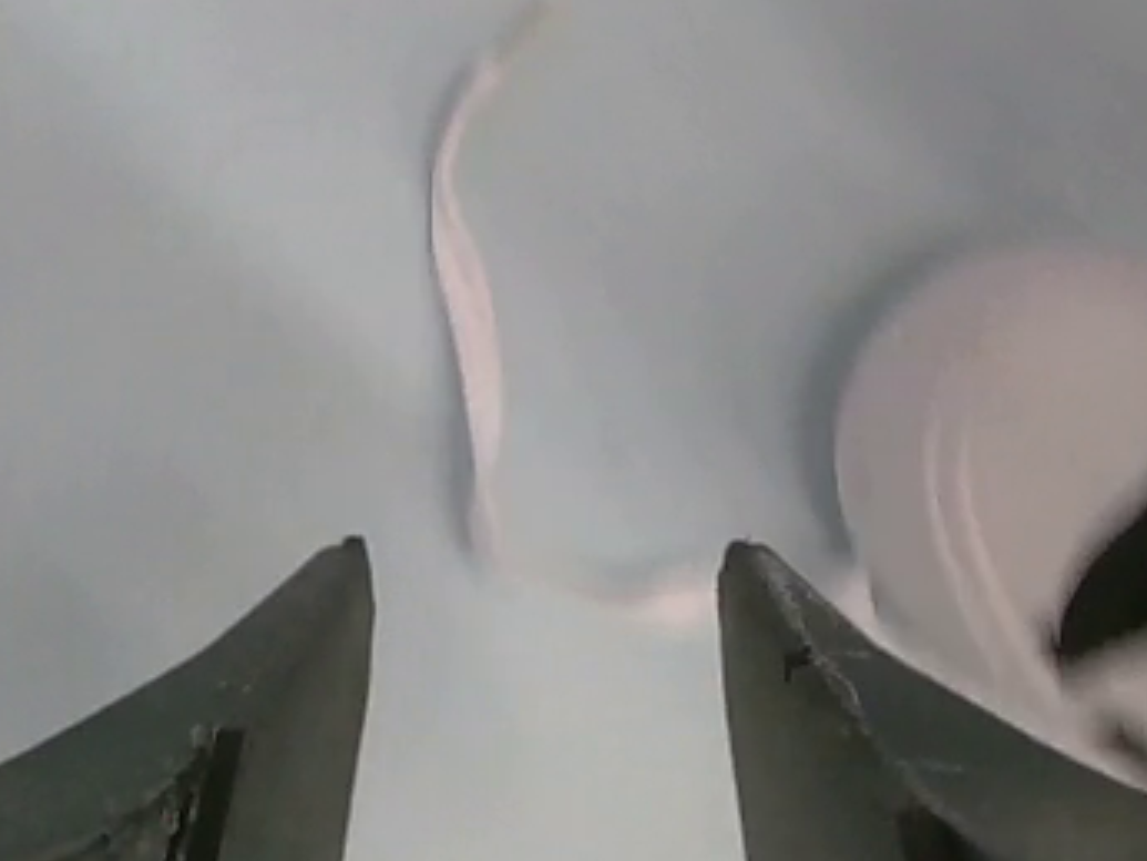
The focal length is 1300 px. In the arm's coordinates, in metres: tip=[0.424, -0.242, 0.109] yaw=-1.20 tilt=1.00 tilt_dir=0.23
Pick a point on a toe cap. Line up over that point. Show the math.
Toe cap: at (1028, 450)
Spot straight below the gripper: (444, 574)
Gap right in the picture ≈ 0.098 m
Gap up in the picture ≈ 0.020 m
Picture right, in the arm's axes = (cos(yaw), sin(yaw)) = (cos(-1.20), sin(-1.20)) = (0.362, -0.932)
Picture up, in the arm's axes = (-sin(yaw), cos(yaw)) = (0.932, 0.362)
Move = gap right * picture right + gap up * picture up = 0.098 * (0.362, -0.932) + 0.020 * (0.932, 0.362) = (0.054, -0.084) m
Target = tip + move = (0.424, -0.242) + (0.054, -0.084) = (0.478, -0.326) m
Length of the move = sqrt(0.054^2 + (-0.084)^2) = 0.100 m
Lined up before moving (within 0.02 m)? 0.100 >= 0.02, so no
